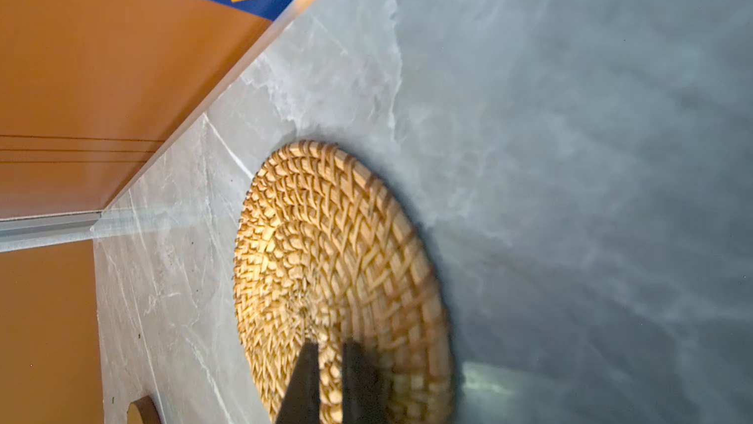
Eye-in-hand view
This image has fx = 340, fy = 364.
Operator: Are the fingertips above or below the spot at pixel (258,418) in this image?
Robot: Above.
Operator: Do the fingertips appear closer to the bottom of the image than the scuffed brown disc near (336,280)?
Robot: Yes.
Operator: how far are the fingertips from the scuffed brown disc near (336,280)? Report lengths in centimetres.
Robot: 2.0 cm.
